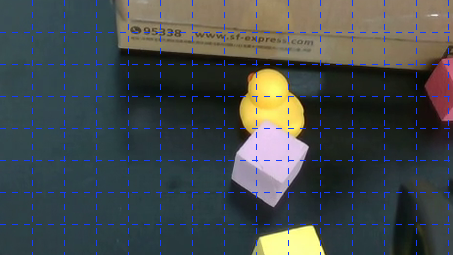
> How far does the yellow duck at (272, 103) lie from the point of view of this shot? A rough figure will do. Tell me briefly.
437 millimeters or so.
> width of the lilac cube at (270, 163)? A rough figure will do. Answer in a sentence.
It measures about 42 millimeters.
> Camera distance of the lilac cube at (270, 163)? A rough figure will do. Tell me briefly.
Roughly 398 millimeters from the viewpoint.
